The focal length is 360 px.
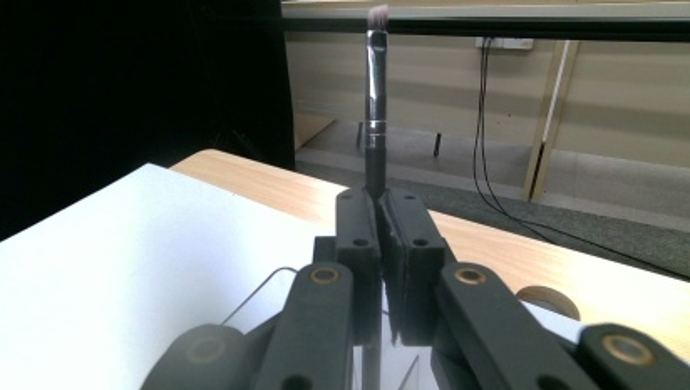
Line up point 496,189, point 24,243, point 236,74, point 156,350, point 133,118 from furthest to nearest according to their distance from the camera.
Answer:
point 496,189 > point 236,74 > point 133,118 > point 24,243 > point 156,350

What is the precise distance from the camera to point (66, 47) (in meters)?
0.771

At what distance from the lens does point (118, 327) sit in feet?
0.987

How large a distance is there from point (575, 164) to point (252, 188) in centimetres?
164.4

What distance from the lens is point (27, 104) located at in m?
0.738

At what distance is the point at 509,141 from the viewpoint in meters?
1.348

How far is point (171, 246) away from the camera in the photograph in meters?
0.380

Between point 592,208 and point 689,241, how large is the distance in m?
0.296

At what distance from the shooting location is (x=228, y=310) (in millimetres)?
306

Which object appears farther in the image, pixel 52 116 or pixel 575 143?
pixel 575 143

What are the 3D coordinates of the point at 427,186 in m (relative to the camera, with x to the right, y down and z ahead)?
(0.381, -0.039, 1.679)

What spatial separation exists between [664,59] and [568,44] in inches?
9.45

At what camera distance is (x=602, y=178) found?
1.552 m

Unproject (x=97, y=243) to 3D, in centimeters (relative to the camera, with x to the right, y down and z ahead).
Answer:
(-27.2, 5.3, 39.4)

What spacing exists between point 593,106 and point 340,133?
132.4cm

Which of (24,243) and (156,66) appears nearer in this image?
(24,243)

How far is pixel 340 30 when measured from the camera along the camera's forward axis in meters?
1.021
